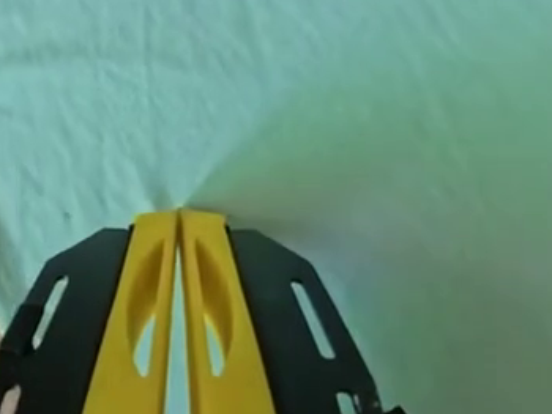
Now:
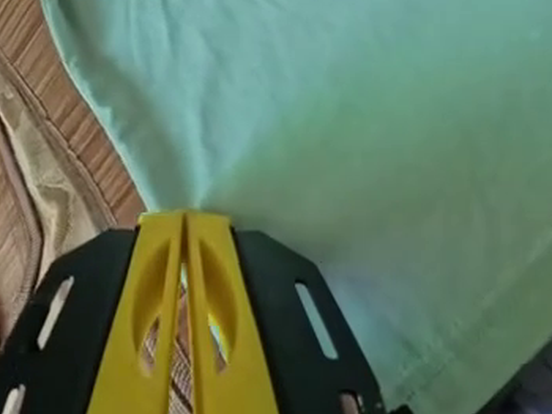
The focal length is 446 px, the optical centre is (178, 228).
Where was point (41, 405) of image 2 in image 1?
on the gripper
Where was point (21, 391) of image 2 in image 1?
on the gripper
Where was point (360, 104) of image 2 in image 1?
out of view
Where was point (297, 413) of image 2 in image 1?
on the gripper
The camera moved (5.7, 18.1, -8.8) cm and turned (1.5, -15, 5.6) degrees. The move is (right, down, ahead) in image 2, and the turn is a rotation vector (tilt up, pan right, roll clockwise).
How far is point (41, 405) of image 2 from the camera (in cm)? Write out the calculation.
In image 1: it moves with the camera, so can't triangulate
Depth ~ 7.2 cm
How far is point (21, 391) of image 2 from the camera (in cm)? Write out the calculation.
In image 1: it moves with the camera, so can't triangulate
Depth ~ 7.5 cm
